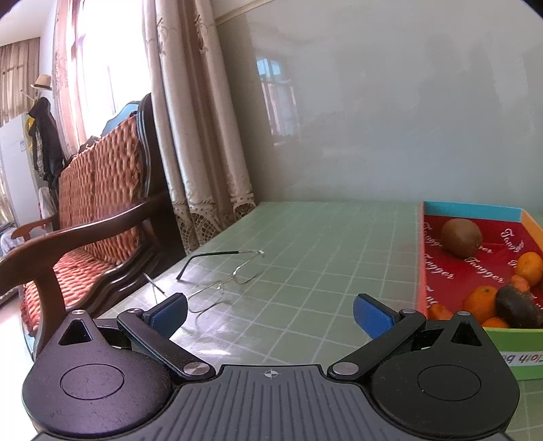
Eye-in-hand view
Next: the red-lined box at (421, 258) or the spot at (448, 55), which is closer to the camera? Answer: the red-lined box at (421, 258)
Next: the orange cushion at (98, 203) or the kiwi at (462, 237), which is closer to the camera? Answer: the kiwi
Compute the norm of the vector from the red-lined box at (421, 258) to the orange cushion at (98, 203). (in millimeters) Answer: about 1080 millimeters
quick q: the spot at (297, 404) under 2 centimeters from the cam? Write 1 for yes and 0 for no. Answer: 0
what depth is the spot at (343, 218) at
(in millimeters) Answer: about 435 millimeters
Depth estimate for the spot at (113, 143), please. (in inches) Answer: about 28.7 inches
